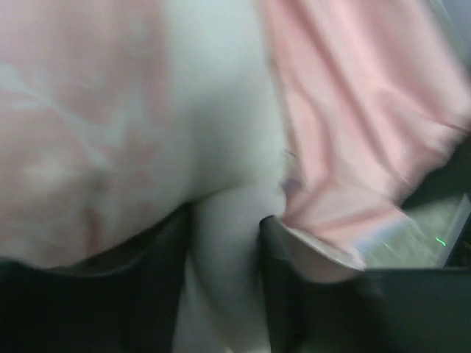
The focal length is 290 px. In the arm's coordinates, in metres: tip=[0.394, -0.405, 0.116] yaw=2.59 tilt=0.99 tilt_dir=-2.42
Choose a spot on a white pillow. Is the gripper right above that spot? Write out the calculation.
White pillow: pixel (217, 95)
Where the gripper would land: (222, 212)
Error right in the picture ≈ -0.014 m
Error up in the picture ≈ 0.051 m
Picture right, in the arm's axes = (cos(yaw), sin(yaw)) = (cos(2.59), sin(2.59)) = (-0.852, 0.524)
Picture up, in the arm's axes = (-sin(yaw), cos(yaw)) = (-0.524, -0.852)
Move = error right × picture right + error up × picture up = -0.014 × (-0.852, 0.524) + 0.051 × (-0.524, -0.852) = (-0.015, -0.051) m
Goal = tip + move = (0.394, -0.405) + (-0.015, -0.051) = (0.379, -0.456) m
Length of the move = √((-0.015)² + (-0.051)²) = 0.053 m
Lined up (within 0.02 m)? 0.053 ≥ 0.02, so no
